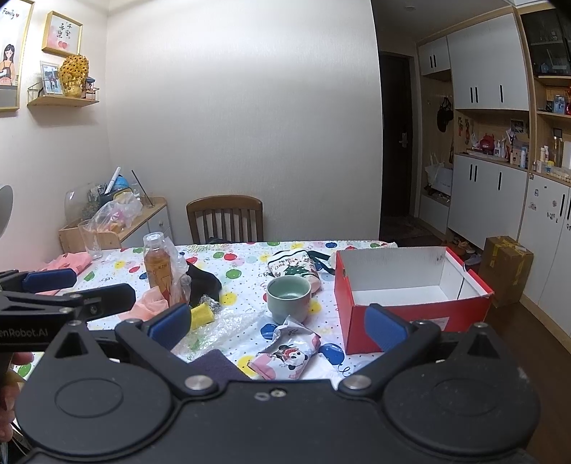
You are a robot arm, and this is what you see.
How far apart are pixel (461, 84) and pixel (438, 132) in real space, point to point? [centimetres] About 92.2 cm.
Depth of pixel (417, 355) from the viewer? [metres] The camera is 0.067 m from pixel (417, 355).
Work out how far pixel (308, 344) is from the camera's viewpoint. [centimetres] Depth: 40.8 cm.
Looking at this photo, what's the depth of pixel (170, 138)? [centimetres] I'd say 133.4 cm.
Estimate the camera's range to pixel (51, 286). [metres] Looks like 0.164 m.
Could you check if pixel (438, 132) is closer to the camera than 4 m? yes
